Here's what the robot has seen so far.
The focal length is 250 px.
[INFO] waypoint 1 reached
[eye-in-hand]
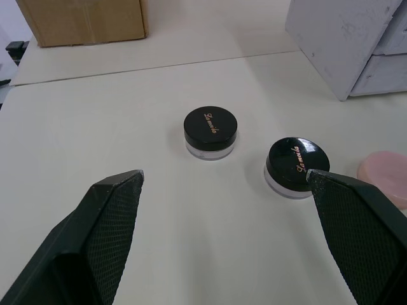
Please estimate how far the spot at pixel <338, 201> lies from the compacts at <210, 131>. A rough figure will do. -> ~17 cm
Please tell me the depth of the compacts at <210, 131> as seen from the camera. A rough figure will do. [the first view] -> ~24 cm
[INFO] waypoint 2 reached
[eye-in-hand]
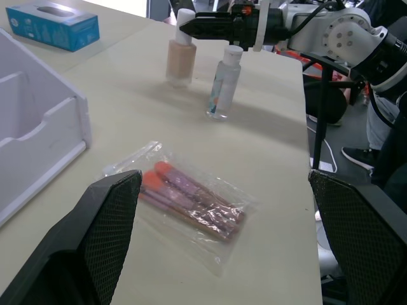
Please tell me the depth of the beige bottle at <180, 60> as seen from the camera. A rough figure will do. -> ~39 cm
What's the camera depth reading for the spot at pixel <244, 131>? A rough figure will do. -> ~36 cm
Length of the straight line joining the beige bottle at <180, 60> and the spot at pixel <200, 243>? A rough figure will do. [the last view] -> ~28 cm
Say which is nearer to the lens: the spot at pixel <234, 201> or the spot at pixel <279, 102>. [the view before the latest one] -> the spot at pixel <234, 201>
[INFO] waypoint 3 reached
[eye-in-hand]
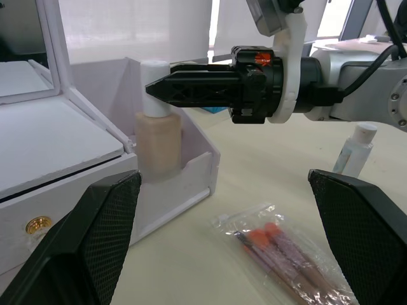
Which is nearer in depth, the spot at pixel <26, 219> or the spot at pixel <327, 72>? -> the spot at pixel <26, 219>
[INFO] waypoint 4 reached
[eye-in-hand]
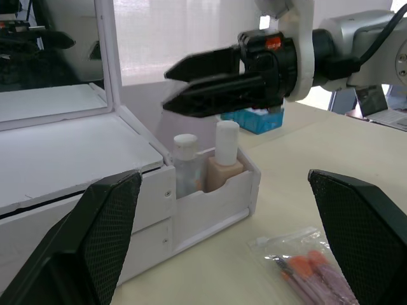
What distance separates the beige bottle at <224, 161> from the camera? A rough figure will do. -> ~28 cm
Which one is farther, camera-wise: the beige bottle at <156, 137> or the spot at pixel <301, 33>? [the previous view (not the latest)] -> the beige bottle at <156, 137>
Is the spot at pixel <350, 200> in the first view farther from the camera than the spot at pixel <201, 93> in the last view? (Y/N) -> N
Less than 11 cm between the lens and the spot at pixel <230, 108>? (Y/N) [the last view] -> N
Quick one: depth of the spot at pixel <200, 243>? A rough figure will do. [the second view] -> ~22 cm
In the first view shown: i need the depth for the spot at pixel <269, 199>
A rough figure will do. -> ~21 cm
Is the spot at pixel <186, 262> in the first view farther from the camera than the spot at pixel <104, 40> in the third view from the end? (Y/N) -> N
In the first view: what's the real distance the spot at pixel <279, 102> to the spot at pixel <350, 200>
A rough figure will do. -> ~24 cm
